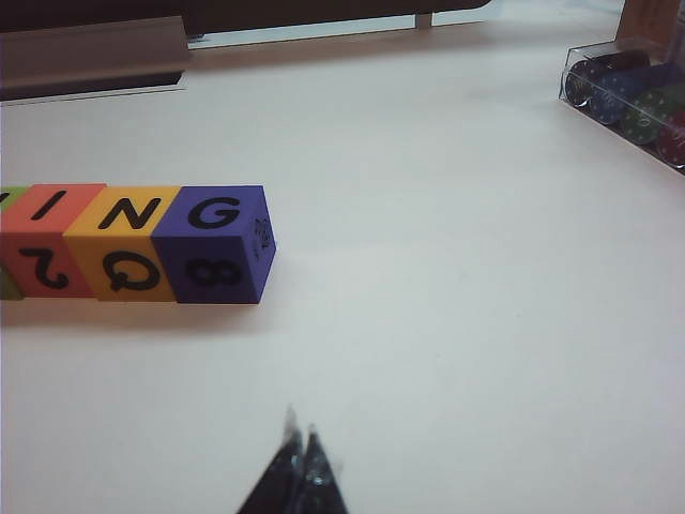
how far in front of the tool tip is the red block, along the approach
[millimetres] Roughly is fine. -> 190 mm
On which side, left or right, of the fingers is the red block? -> left
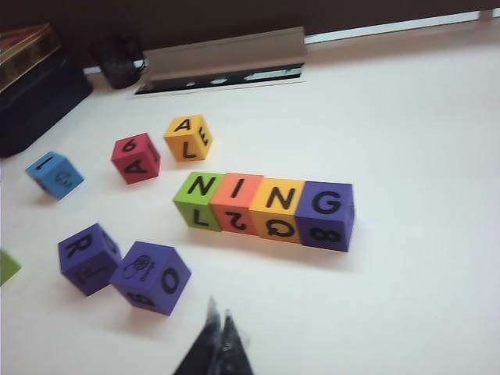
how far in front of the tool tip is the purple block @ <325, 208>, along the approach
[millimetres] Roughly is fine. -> 234 mm
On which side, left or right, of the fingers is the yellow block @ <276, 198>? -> right
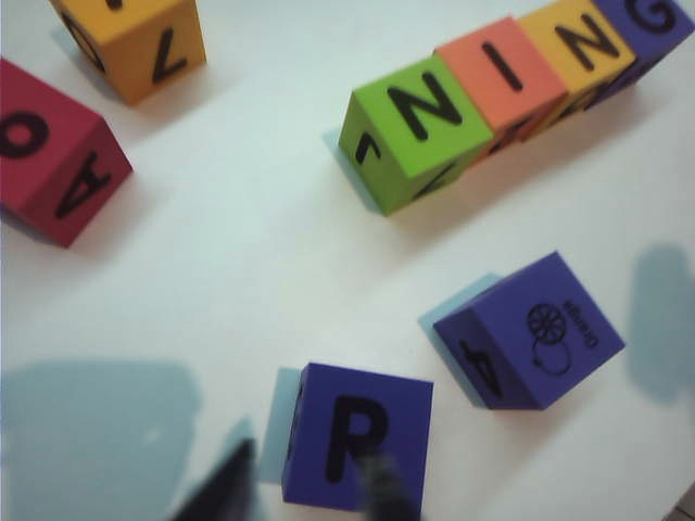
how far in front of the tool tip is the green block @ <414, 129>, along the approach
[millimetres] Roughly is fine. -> 165 mm
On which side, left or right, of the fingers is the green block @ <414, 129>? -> right
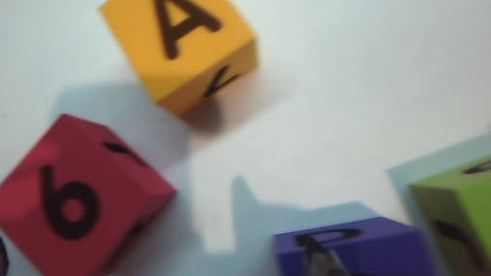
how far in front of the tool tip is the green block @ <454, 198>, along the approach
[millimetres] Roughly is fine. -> 50 mm
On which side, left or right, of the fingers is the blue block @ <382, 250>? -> right
